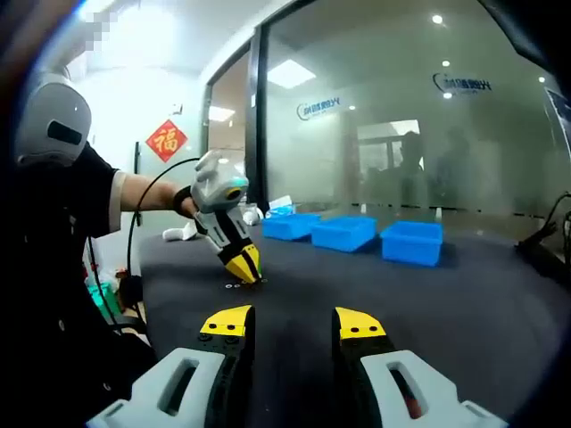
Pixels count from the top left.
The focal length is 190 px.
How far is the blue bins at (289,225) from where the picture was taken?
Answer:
about 0.50 metres
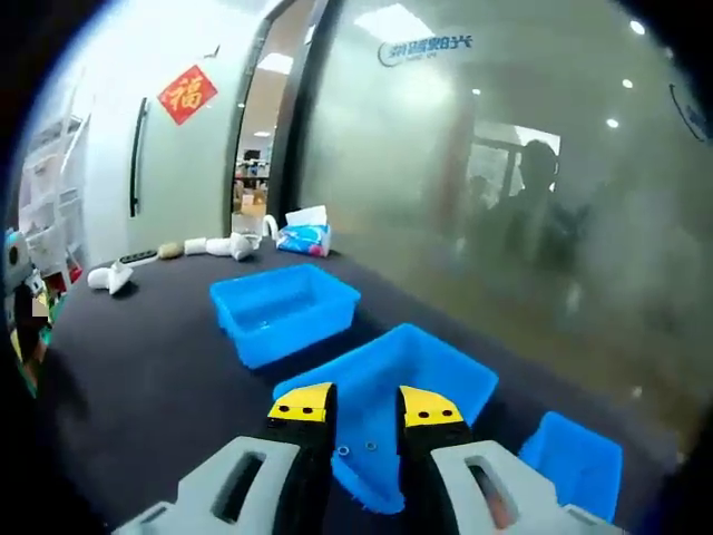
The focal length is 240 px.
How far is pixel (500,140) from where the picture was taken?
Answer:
about 0.28 metres
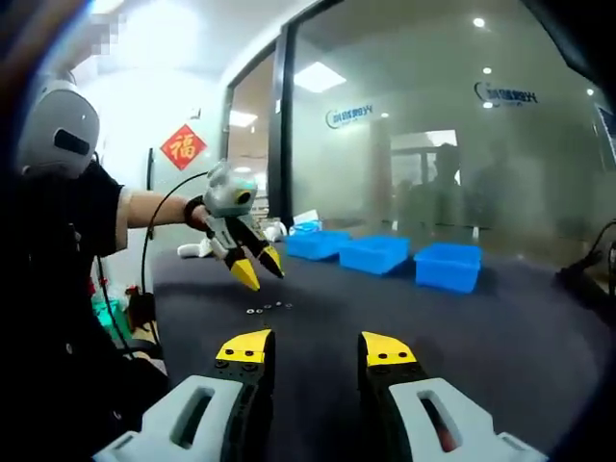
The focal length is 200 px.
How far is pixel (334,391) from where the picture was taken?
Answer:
about 0.12 metres
